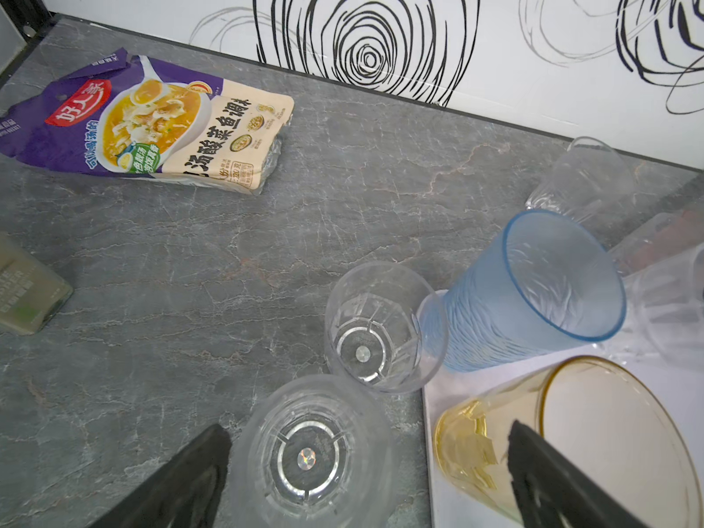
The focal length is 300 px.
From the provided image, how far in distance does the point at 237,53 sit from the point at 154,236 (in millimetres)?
313

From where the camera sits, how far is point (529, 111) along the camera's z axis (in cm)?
50.2

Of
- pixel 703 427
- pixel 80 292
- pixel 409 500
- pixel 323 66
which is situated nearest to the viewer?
pixel 409 500

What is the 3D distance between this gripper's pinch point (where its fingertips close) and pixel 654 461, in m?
0.16

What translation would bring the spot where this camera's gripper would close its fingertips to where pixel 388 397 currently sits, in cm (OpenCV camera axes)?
(2.7, 5.9, 16.3)

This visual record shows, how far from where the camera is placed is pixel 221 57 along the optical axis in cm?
41.3

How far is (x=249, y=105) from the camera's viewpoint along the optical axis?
0.35 meters

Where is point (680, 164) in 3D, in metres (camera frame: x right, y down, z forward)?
(0.684, -0.194, 0.574)

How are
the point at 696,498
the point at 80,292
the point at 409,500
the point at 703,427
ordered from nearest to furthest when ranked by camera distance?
the point at 696,498
the point at 409,500
the point at 80,292
the point at 703,427

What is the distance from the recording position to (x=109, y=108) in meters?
0.32

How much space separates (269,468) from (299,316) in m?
0.11

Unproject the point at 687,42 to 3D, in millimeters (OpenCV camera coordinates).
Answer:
(495, -306, 408)

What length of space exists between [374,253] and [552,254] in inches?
6.59

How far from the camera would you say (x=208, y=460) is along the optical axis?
85 millimetres

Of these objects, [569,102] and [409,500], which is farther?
[569,102]

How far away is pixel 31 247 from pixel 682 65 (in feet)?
2.76

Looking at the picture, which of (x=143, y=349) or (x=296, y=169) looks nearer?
(x=143, y=349)

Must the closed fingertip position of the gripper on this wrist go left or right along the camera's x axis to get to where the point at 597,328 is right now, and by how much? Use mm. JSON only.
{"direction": "right", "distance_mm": 136}

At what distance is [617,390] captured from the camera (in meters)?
0.15

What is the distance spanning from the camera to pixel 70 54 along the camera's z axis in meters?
0.36

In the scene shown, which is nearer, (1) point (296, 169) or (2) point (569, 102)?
(1) point (296, 169)

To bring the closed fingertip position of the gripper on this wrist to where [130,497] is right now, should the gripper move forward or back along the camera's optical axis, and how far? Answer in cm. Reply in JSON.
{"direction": "back", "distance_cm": 2.7}

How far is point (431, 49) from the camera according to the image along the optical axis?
438mm

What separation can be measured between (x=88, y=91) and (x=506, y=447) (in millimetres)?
475

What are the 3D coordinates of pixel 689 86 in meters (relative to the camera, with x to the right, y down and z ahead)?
(0.555, -0.274, 0.453)

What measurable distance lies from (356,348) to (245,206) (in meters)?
0.18

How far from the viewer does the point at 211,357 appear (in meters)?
0.25
